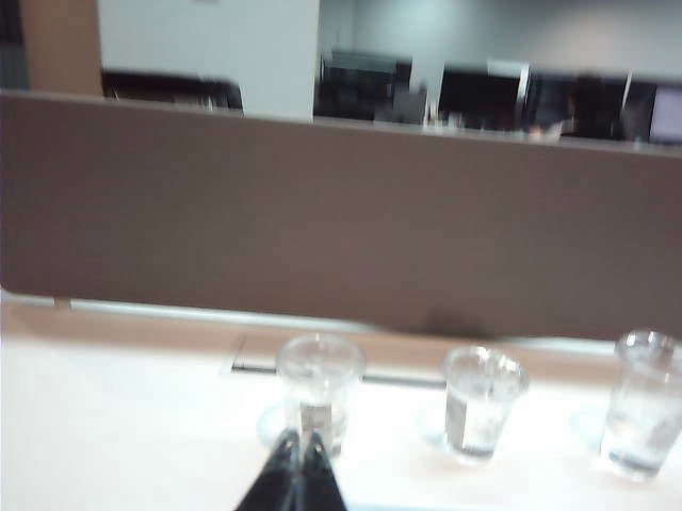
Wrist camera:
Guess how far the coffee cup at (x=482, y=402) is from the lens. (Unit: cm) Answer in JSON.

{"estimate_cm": 51}

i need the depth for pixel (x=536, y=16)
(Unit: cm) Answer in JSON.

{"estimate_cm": 403}

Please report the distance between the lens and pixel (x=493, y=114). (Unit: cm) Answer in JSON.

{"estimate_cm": 398}

